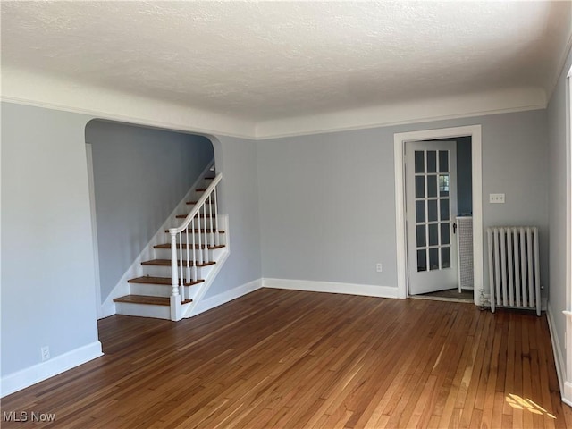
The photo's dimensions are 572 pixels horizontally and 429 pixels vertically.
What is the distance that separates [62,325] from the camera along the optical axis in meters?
3.48

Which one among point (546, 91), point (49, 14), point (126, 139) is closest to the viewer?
point (49, 14)

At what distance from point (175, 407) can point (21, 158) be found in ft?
7.05

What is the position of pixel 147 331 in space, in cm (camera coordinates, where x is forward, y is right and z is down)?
(439, -144, 121)

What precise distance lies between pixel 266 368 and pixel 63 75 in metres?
2.79

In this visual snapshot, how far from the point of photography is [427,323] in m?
4.31

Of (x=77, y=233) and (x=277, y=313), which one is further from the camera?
(x=277, y=313)

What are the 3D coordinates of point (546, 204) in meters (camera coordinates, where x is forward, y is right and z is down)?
(4.50, 2.76, -0.11)

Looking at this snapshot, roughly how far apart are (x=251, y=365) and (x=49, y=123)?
2.53 m

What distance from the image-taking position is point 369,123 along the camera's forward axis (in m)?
5.31

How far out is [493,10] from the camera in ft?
7.81

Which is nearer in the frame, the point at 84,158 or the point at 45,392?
the point at 45,392

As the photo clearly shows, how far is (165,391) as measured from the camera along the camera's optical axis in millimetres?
3049

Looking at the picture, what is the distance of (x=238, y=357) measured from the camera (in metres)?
3.60

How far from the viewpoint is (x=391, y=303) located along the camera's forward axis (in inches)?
200

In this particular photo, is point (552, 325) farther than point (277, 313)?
No

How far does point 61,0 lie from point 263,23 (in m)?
1.04

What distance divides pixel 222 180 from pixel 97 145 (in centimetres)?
151

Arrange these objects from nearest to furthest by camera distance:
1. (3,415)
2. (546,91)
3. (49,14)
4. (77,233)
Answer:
(49,14)
(3,415)
(77,233)
(546,91)

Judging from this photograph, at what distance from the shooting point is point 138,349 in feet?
12.7

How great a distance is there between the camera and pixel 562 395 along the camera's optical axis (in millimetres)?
2699

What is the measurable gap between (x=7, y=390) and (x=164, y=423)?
4.41 feet

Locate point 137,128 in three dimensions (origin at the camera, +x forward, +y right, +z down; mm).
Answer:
(5430, -1905, -1104)
